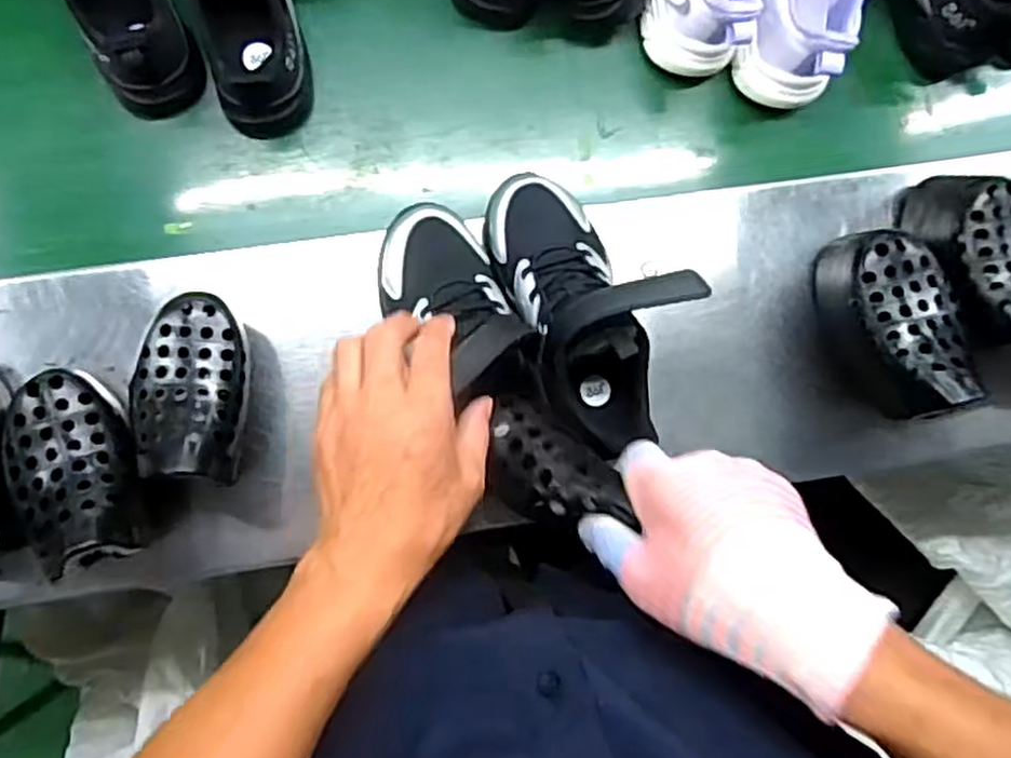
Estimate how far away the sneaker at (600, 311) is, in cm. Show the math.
Edges: (506, 180), (655, 440)
Real size across the view: about 20.3 cm
Size in the image = sqrt((655 - 506)^2 + (440 - 180)^2) = 300 px
Focal length: about 770 px
Distance from the camera = focal length * real size / size in the image = 770 * 20.3 / 300 = 52.1 cm
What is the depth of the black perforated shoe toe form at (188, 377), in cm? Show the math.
Edges: (196, 292), (182, 480)
Real size across the view: about 12.1 cm
Size in the image = sqrt((196 - 182)^2 + (480 - 292)^2) = 189 px
Distance from the camera = focal length * real size / size in the image = 770 * 12.1 / 189 = 49.3 cm
